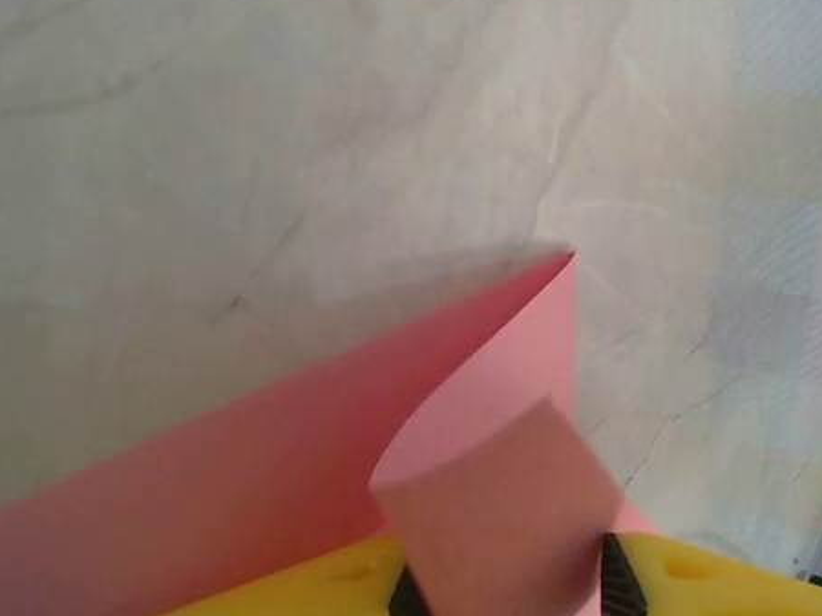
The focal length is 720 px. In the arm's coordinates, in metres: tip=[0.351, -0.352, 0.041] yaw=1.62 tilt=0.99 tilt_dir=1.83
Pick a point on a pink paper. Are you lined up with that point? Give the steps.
Pink paper: at (488, 534)
Spot straight below the gripper: (518, 568)
Gap right in the image ≈ -0.002 m
Gap up in the image ≈ 0.005 m
Image right, in the arm's axes = (cos(yaw), sin(yaw)) = (cos(1.62), sin(1.62)) = (-0.049, 0.999)
Image up, in the arm's axes = (-sin(yaw), cos(yaw)) = (-0.999, -0.049)
Move = gap right × image right + gap up × image up = -0.002 × (-0.049, 0.999) + 0.005 × (-0.999, -0.049) = (-0.005, -0.002) m
Goal = tip + move = (0.351, -0.352) + (-0.005, -0.002) = (0.346, -0.354) m
Distance to move = √((-0.005)² + (-0.002)²) = 0.005 m
Lined up (within 0.02 m)? 0.005 < 0.02, so yes
